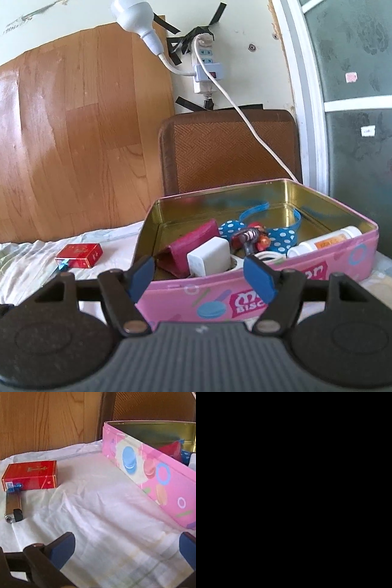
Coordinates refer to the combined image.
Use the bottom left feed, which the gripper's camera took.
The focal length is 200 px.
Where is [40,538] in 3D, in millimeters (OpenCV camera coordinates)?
(-62, 51, 199)

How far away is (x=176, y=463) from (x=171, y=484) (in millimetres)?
28

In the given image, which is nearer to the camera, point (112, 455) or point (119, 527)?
point (119, 527)

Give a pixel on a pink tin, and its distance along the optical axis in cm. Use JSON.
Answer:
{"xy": [185, 488], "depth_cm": 20.1}

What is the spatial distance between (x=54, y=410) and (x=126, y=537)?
1.193 feet

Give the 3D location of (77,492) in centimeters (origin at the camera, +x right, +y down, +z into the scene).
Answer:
(-3.0, 0.4, 28.6)

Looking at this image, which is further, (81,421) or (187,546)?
(81,421)

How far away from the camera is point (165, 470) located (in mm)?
231

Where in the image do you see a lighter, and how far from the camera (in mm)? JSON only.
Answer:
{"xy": [13, 508], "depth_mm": 234}

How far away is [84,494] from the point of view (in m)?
0.280

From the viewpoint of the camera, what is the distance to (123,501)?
263mm

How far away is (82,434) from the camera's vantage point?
1.604 feet

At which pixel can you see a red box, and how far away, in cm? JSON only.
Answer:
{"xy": [30, 478], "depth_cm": 28.9}

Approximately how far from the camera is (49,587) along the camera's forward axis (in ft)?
0.216

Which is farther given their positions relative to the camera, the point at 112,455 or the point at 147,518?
the point at 112,455

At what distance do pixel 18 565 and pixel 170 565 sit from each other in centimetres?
13.2

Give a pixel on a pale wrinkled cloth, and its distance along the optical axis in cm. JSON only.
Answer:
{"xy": [100, 509], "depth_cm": 24.6}

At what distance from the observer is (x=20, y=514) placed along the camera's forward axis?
226mm

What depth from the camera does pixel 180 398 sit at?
0.532m

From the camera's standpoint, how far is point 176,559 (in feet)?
0.541

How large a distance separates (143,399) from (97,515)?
1.294 feet
